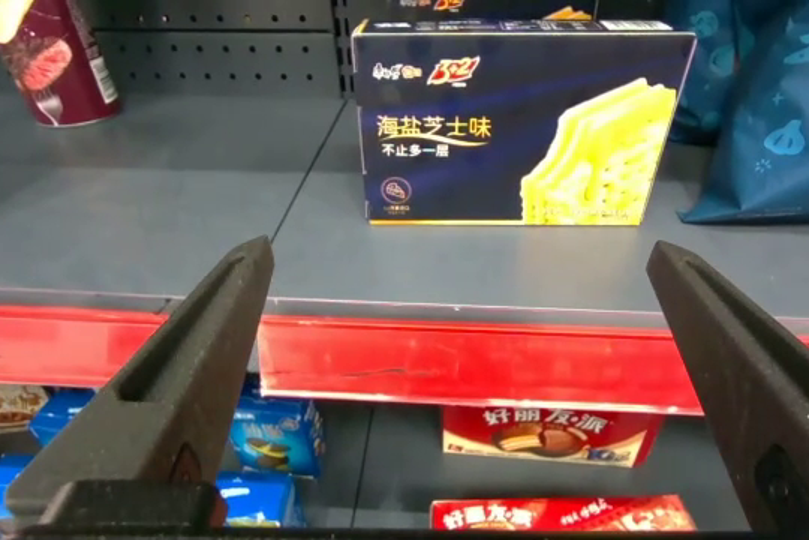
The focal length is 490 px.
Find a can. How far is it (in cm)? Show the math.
Position in the image: (36, 29)
Edges: (12, 74), (90, 30)
Apparent size = sqrt((90 - 12)^2 + (74 - 30)^2) = 90 px
Actual size ≈ 6.6 cm
Distance = focal length * actual size / apparent size = 490 * 6.6 / 90 = 35.9 cm
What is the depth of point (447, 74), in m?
0.234
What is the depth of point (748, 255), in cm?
26.1
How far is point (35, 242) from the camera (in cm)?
27.2
